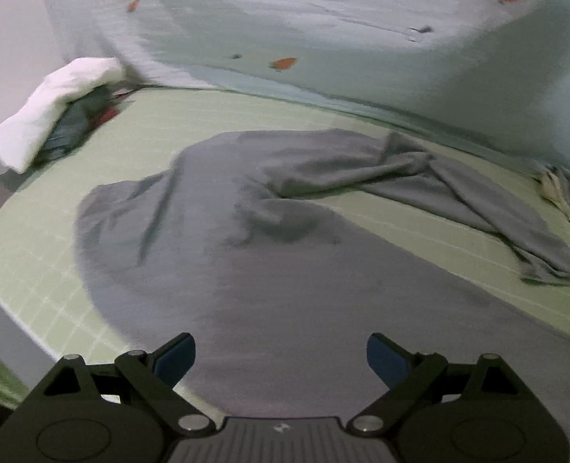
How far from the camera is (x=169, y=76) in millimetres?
702

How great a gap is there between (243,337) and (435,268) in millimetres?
255

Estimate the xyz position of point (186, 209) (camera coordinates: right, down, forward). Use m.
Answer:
(-0.122, -0.030, 0.356)

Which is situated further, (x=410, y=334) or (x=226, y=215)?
(x=226, y=215)

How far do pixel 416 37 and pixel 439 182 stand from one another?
279 mm

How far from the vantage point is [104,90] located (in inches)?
23.00

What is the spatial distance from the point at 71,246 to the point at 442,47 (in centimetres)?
68.9

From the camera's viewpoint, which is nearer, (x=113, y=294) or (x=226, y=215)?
(x=113, y=294)

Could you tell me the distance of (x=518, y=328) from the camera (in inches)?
11.51

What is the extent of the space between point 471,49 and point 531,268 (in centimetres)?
39.8

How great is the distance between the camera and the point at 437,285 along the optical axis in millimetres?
331

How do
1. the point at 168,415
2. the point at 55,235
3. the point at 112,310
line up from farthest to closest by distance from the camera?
the point at 55,235 → the point at 112,310 → the point at 168,415

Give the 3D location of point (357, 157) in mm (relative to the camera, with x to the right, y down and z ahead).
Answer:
(115, -121, 461)

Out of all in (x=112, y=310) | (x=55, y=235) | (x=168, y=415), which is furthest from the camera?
(x=55, y=235)

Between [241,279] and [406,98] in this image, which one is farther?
[406,98]

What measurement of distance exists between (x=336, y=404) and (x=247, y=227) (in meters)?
0.222

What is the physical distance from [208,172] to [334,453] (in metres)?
0.378

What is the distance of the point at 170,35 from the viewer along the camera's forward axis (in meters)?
0.610

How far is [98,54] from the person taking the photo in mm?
553

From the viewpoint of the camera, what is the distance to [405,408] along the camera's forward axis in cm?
6.0

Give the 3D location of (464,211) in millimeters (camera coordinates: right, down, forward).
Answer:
(292, -41, 421)

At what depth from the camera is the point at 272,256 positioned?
0.340 m

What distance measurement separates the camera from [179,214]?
0.353 meters
